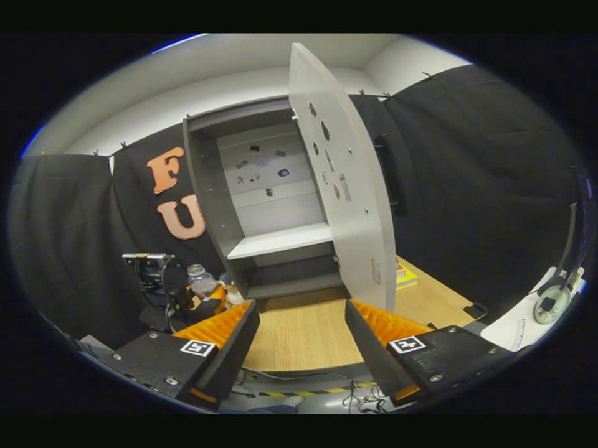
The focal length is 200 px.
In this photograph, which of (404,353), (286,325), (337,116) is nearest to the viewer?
(404,353)

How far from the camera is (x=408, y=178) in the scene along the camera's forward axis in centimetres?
105.4

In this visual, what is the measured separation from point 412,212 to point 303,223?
69.5 centimetres

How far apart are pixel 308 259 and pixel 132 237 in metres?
1.087

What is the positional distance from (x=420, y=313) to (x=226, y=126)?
41.47 inches

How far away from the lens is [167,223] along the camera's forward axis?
1025mm

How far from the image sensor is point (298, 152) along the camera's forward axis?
2.820 ft

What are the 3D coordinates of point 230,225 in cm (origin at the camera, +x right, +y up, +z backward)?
(-27.8, -0.6, -77.2)

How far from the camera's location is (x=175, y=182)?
998mm

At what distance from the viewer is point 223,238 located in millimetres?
676

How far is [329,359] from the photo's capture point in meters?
0.462

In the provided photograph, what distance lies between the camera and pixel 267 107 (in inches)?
22.25

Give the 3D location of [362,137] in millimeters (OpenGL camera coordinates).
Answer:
(70, 109, -193)

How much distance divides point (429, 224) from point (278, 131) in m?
1.044

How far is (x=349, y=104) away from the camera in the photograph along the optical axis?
18.9cm

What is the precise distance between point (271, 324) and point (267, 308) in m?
0.118

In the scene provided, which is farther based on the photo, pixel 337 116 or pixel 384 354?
pixel 337 116

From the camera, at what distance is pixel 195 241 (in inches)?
42.45

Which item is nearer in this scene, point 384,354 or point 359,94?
point 384,354

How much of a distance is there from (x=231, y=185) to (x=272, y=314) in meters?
0.676

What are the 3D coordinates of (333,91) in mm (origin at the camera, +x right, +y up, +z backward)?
(43, 187, -190)

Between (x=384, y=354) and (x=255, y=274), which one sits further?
(x=255, y=274)

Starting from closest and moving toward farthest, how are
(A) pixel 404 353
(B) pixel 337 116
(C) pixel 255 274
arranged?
(A) pixel 404 353 < (B) pixel 337 116 < (C) pixel 255 274
